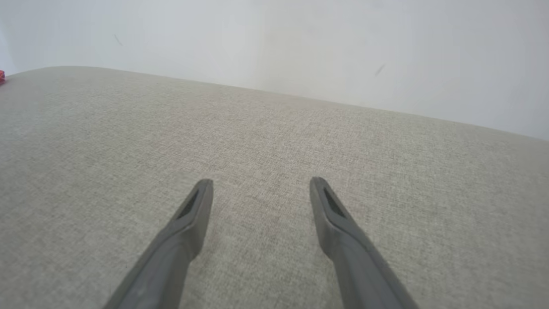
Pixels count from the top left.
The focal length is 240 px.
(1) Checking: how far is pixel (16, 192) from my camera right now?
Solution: About 12.1 cm.
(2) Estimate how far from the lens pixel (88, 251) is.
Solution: About 9.5 cm.
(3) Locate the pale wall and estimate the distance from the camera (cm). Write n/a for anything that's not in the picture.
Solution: (299, 36), 37.5 cm
